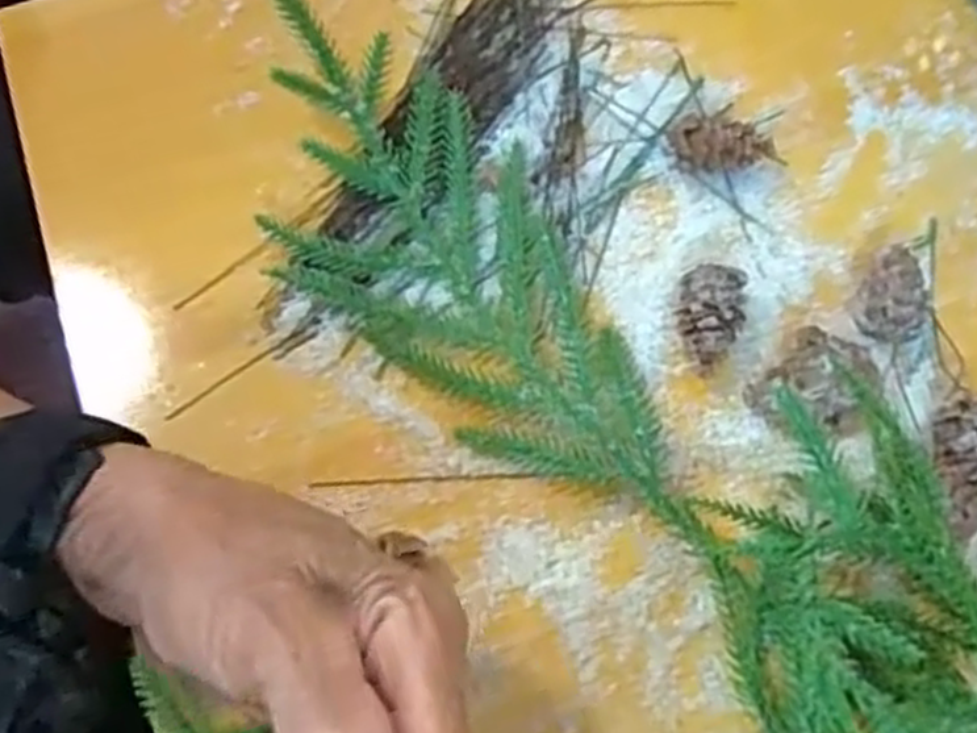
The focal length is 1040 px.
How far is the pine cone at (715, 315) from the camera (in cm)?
34.7
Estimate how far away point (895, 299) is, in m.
0.342
